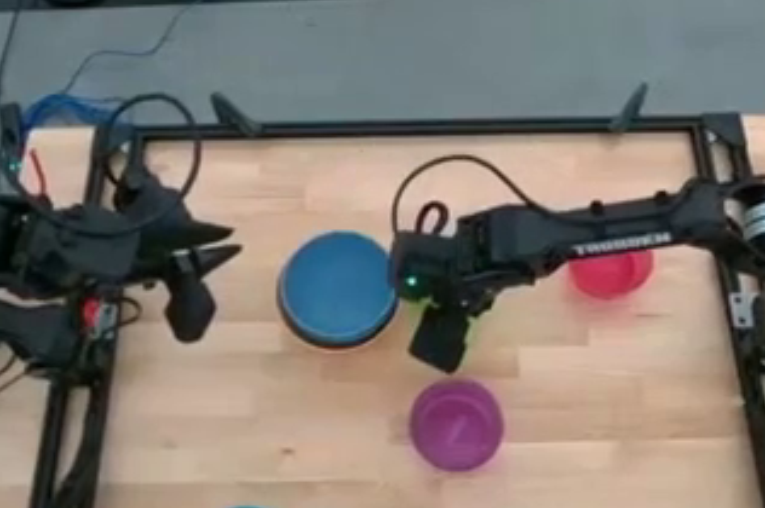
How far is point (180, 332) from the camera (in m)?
0.732
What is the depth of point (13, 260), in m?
0.640
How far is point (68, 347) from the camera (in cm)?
90.7
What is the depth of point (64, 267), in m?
0.629
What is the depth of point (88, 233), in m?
0.627
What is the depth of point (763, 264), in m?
0.697
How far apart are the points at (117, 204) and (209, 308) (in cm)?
17.3
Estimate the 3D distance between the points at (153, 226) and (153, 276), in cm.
6.8
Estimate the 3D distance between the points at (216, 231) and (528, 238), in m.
0.326
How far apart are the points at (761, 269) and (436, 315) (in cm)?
36.6
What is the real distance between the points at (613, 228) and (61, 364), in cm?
64.7
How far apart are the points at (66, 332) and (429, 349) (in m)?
0.430
